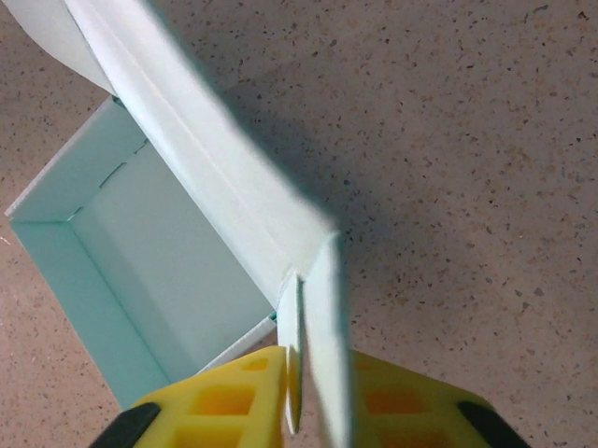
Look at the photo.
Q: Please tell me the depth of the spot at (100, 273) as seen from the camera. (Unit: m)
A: 0.246 m
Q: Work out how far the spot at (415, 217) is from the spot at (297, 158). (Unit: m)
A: 0.074 m
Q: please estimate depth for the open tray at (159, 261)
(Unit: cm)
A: 23.5 cm
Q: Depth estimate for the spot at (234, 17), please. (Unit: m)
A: 0.224 m
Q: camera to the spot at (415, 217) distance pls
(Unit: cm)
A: 19.3 cm
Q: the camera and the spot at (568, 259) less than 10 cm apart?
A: no
